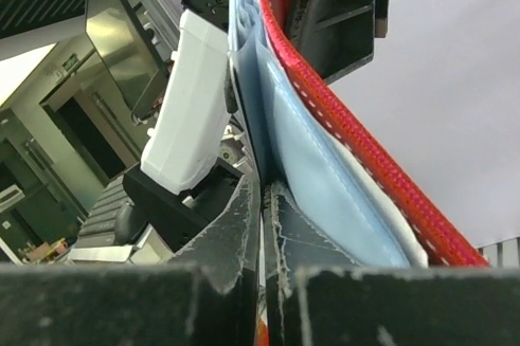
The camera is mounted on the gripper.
Distance from the fingertips to the blue leaves seen at (319, 162): 4 cm.
